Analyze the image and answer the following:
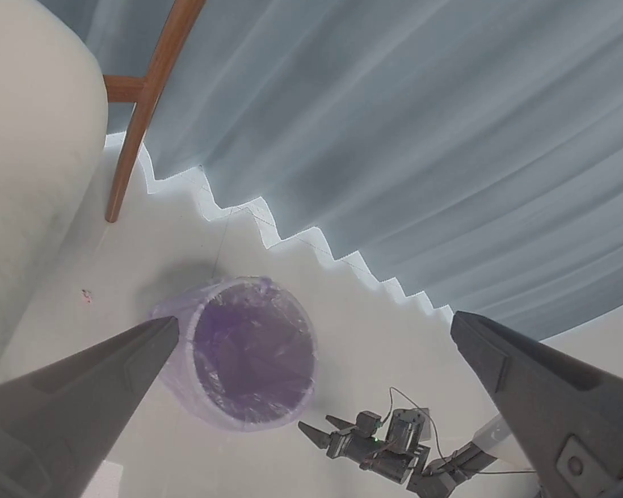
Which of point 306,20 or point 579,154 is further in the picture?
point 579,154

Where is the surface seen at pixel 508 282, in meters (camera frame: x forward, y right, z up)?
(1.065, 0.777, -0.168)

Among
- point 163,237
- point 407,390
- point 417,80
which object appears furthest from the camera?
point 407,390

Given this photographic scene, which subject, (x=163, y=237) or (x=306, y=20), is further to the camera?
(x=163, y=237)

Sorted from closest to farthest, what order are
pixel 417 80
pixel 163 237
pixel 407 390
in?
1. pixel 417 80
2. pixel 163 237
3. pixel 407 390

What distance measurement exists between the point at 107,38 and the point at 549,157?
1.019 m

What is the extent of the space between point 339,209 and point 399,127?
256 mm

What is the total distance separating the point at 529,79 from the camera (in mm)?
381

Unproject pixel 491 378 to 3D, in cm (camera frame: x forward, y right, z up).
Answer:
(8.1, 5.3, -4.2)

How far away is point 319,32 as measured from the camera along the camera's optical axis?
410 mm

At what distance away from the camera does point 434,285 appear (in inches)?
43.93

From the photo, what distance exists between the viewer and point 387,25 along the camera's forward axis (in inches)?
13.65

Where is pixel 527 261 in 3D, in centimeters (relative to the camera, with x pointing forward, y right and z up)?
(94.1, 77.9, -8.2)

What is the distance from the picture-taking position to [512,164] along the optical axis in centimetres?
59.1

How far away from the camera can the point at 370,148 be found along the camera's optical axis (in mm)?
644

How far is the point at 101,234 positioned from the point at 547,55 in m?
0.923

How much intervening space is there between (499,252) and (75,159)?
3.605ft

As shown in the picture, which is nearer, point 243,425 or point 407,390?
point 243,425

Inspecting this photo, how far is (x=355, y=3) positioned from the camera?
1.157 ft

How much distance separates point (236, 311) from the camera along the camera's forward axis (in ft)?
1.638

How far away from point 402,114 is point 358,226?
40.0cm

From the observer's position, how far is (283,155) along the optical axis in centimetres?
61.2

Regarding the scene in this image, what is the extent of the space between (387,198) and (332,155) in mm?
218
